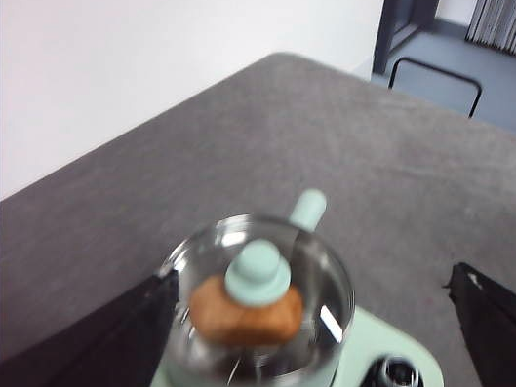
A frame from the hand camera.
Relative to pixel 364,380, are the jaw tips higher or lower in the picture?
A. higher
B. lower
A
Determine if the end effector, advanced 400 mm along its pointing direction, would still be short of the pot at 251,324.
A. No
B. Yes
A
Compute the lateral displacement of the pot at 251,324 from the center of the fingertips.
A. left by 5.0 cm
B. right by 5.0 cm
A
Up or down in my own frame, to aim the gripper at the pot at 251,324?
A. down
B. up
A
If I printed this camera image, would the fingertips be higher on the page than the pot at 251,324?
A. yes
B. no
A
